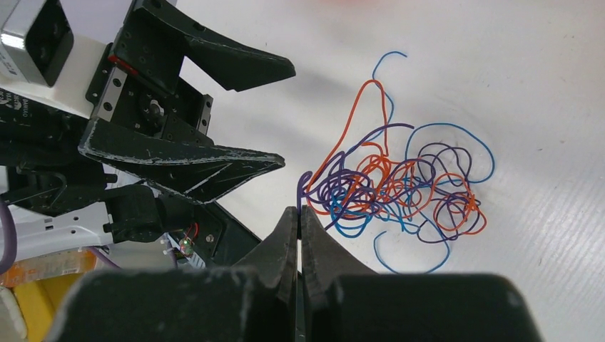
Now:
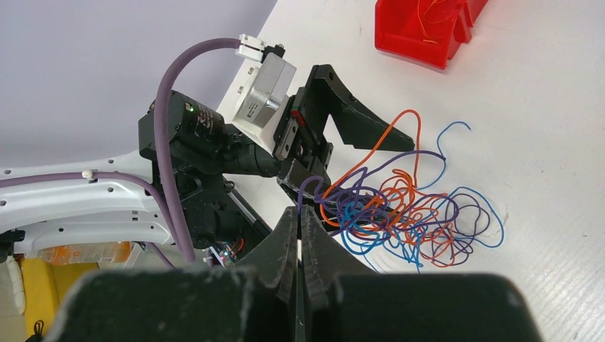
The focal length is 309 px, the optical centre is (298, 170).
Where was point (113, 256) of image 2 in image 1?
[76, 266]
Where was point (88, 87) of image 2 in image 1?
out of view
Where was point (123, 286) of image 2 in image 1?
on the gripper
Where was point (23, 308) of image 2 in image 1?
[25, 332]
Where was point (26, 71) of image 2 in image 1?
out of view
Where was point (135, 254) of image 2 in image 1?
[100, 260]
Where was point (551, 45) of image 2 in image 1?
out of view
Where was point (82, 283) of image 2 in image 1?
on the gripper
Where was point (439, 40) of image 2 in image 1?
out of view
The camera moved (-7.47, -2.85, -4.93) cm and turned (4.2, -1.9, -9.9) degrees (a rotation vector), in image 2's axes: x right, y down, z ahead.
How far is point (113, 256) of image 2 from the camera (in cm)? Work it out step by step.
Same point in image 1: (76, 266)
Lens distortion: small
With the camera's turn undone = (76, 266) rotated by (-4.2, 1.9, 9.9) degrees = (72, 250)
Disparity in x = 72 - 113 = -41 px
Pixels from centre = 72 - 298 = -226 px
Depth = (focal length * move right - pixels from centre * move ahead) / disparity = (309 * (-7.47) - (-226) * (-4.93)) / (-41) = (-2308.23 - 1114.18) / (-41) = -3422.41 / (-41) = 83.5 cm
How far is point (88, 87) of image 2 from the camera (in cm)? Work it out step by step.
Same point in image 1: out of view, so can't triangulate
Depth ≈ 63.4 cm
